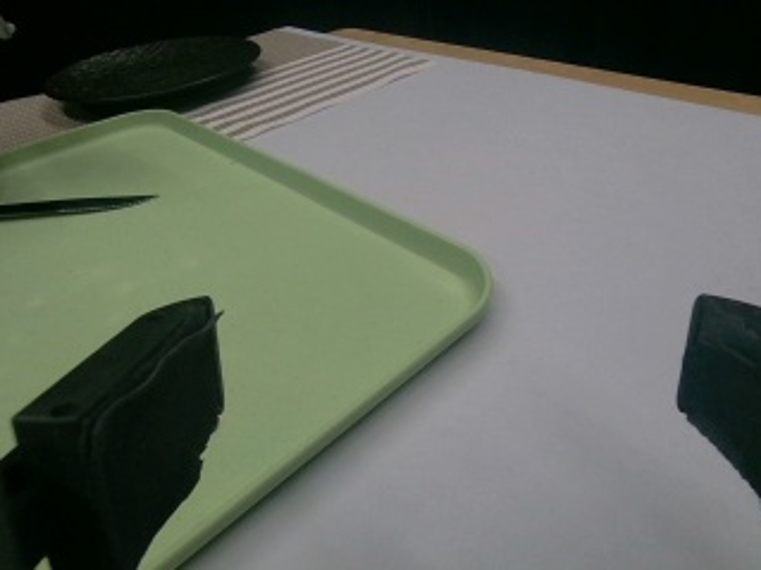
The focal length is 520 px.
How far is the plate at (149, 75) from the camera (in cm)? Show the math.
Actual span ≈ 19.8 cm
Edges: (45, 90), (253, 60)
Span in pixels = √((253 − 45)² + (90 − 60)²) = 210 px
Distance from the camera = focal length × actual span ÷ span in pixels = 520 × 19.8 ÷ 210 = 49.0 cm
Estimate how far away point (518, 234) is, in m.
0.274
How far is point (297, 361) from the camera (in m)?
0.207
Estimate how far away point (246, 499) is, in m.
0.154
